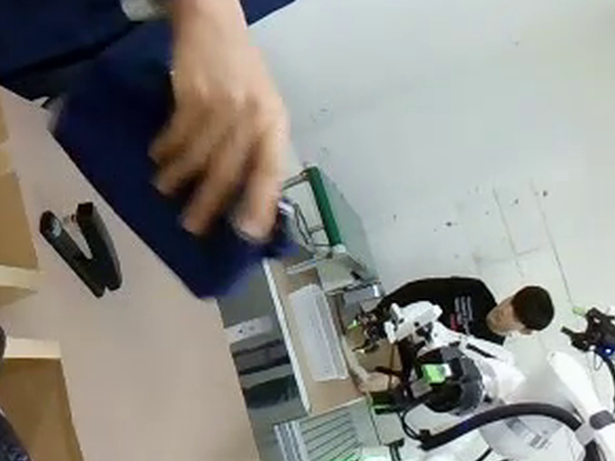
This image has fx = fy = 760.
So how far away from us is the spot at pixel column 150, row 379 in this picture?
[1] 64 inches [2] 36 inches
[2]
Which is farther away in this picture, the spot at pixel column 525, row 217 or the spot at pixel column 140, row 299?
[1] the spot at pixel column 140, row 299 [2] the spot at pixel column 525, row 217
[2]
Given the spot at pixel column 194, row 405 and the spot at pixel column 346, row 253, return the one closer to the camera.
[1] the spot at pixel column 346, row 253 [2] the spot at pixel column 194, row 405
[2]
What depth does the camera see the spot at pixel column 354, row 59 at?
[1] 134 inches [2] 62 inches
[1]
